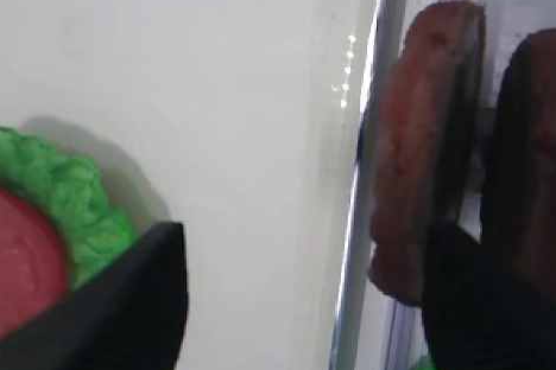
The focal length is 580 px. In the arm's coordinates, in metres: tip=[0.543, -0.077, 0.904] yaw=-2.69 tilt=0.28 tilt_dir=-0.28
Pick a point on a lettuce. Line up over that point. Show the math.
Lettuce: at (61, 183)
Going straight down, the gripper lands at: (364, 149)
Error right in the image ≈ -0.121 m
Error up in the image ≈ -0.015 m
Image right, in the arm's axes = (cos(yaw), sin(yaw)) = (cos(-2.69), sin(-2.69)) = (-0.900, -0.436)
Image up, in the arm's axes = (-sin(yaw), cos(yaw)) = (0.436, -0.900)
Move = error right · image right + error up · image up = -0.121 · (-0.900, -0.436) + (-0.015) · (0.436, -0.900) = (0.102, 0.066) m
New position = tip + move = (0.543, -0.077) + (0.102, 0.066) = (0.645, -0.011) m
Distance to move = √(0.102² + 0.066²) = 0.121 m
Lined up before moving (within 0.02 m)? 0.121 ≥ 0.02, so no
